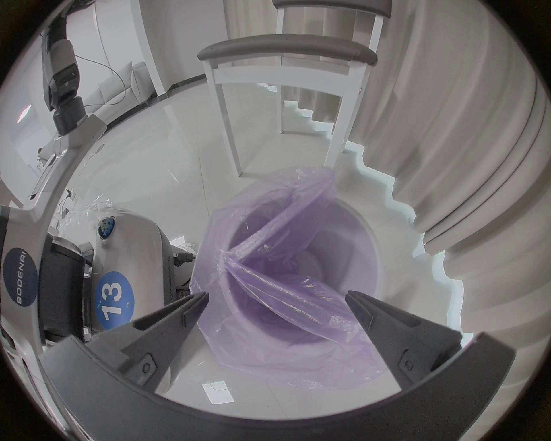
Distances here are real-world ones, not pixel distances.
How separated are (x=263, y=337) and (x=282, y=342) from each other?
23 millimetres

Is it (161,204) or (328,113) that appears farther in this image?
(328,113)

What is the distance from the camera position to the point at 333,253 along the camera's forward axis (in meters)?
0.314

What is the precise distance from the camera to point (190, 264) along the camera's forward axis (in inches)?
16.28

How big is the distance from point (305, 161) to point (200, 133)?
682 millimetres

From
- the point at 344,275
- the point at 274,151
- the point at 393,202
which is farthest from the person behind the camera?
the point at 274,151

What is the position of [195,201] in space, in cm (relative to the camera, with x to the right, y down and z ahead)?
(-31.4, -7.7, 53.5)

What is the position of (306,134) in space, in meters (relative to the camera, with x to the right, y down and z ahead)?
(0.168, -0.467, 0.727)

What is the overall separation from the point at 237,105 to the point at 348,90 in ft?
3.676

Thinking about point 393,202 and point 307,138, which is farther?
point 307,138

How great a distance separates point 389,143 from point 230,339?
0.731m

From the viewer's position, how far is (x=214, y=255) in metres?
0.179

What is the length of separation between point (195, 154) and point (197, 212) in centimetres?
38.1

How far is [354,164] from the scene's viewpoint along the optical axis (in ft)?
2.042

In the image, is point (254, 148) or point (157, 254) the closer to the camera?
point (157, 254)

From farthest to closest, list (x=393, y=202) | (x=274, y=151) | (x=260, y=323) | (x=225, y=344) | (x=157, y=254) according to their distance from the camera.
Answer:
1. (x=274, y=151)
2. (x=393, y=202)
3. (x=157, y=254)
4. (x=260, y=323)
5. (x=225, y=344)

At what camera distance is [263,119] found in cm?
82.3

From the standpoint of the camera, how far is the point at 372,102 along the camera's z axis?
17.71 inches

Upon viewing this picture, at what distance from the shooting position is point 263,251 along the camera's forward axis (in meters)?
0.185

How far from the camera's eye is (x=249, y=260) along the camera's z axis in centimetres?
18.0

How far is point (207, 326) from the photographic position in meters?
0.134

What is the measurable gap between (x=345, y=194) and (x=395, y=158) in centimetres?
28.1

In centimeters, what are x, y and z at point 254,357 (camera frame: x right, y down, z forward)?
(-2.2, 14.8, 12.5)
